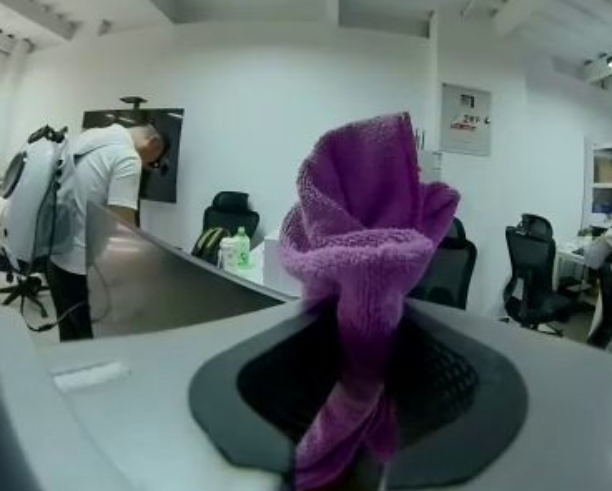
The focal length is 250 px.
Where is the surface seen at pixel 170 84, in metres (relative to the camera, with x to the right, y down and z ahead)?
(-1.307, -1.346, 1.928)

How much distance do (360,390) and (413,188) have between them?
3.52 inches

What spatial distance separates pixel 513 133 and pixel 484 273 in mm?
1178

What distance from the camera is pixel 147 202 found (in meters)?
2.179

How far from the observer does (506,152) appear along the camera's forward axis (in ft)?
4.750

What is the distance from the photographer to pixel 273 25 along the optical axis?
1.678 metres

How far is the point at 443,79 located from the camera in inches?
55.11

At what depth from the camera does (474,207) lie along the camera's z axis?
5.264ft

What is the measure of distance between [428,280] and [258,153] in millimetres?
1547

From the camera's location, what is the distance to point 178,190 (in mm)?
2109

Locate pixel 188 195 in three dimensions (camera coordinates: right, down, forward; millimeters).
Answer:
(-1002, -382, 2104)

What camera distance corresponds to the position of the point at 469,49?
50.72 inches

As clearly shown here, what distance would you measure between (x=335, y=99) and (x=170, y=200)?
4.773ft

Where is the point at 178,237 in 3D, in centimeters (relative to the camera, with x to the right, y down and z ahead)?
(-110.4, -3.8, 219.8)

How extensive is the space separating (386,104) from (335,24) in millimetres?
854

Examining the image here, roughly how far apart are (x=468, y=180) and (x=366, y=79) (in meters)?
1.161

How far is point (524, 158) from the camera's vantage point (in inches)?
56.42

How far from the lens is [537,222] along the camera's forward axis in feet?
3.894

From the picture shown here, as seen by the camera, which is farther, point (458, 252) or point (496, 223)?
point (496, 223)

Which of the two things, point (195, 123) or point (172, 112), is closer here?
point (172, 112)
